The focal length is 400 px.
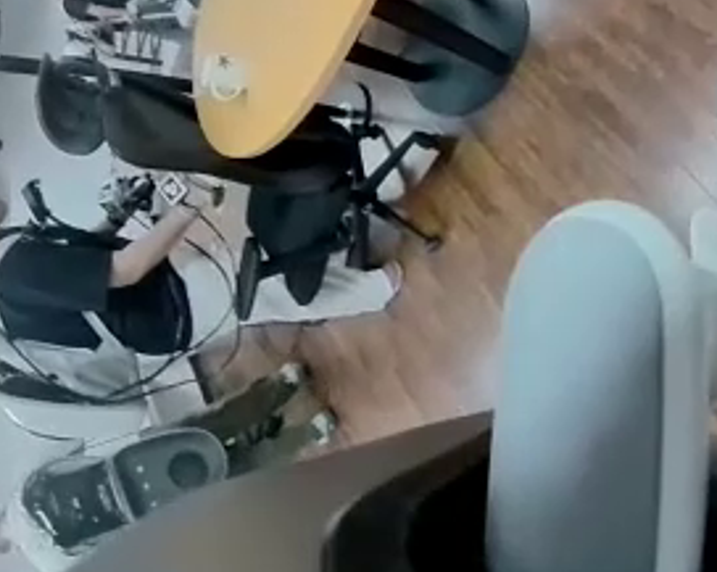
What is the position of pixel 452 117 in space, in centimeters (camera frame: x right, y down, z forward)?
(29.1, -58.1, 129.3)

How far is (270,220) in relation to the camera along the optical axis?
54.92 inches

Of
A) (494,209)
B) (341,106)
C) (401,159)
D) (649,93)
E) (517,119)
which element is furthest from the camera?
(341,106)

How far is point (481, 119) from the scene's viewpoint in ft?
3.952

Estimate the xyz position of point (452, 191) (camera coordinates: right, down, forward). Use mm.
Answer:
(308, -326, 1346)

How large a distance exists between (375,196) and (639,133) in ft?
3.096

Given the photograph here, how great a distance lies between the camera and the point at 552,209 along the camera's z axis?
1055mm

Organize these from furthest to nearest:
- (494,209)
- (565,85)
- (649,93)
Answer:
1. (494,209)
2. (565,85)
3. (649,93)

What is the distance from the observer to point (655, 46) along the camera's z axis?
71.4 centimetres

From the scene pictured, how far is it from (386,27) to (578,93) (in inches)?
36.51

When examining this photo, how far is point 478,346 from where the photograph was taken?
136.9 centimetres

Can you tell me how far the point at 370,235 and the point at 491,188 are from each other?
637 millimetres

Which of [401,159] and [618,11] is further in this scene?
[401,159]

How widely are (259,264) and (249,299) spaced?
0.323 feet

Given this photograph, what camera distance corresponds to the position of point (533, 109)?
104.4 cm

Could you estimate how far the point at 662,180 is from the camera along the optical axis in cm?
77.9

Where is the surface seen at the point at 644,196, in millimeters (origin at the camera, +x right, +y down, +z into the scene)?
(720, -221, 828)

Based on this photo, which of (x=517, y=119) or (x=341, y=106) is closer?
(x=517, y=119)

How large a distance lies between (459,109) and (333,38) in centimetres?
78.3

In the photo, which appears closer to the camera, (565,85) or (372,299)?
(565,85)

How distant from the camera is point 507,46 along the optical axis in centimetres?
106.0

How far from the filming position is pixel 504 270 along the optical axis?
1226mm

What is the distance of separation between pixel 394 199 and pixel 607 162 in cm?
86.4
